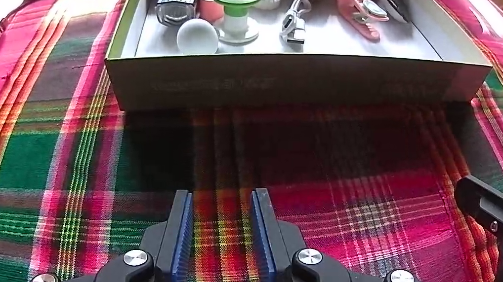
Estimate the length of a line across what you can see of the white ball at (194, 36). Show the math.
Physical size ~ 2.4 cm
Edge pixels: (177, 36), (218, 36)
Apparent size = 218 - 177 = 41 px
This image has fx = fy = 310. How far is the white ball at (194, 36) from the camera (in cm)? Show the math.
Depth = focal length * physical size / apparent size = 310 * 2.4 / 41 = 18.1 cm
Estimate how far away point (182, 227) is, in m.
0.095
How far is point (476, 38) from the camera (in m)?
0.232
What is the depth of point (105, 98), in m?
0.171
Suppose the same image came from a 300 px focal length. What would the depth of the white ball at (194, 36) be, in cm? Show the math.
Depth = focal length * physical size / apparent size = 300 * 2.4 / 41 = 17.6 cm
